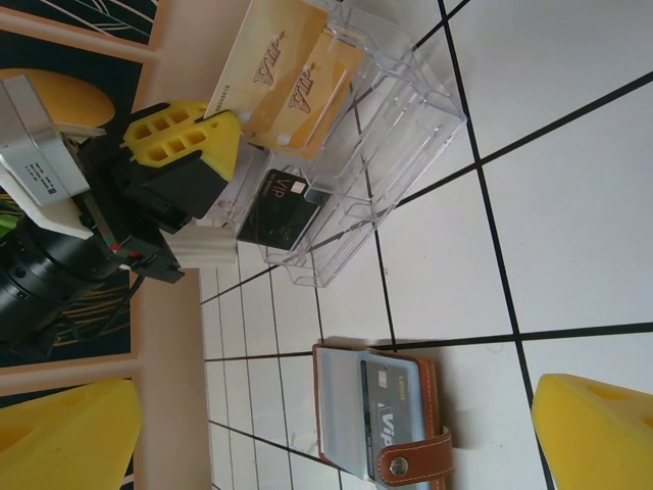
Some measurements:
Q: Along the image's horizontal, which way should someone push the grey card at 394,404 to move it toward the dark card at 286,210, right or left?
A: left
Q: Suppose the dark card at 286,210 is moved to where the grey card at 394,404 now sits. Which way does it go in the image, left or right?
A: right
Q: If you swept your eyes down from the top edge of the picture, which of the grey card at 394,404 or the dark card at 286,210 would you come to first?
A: the dark card
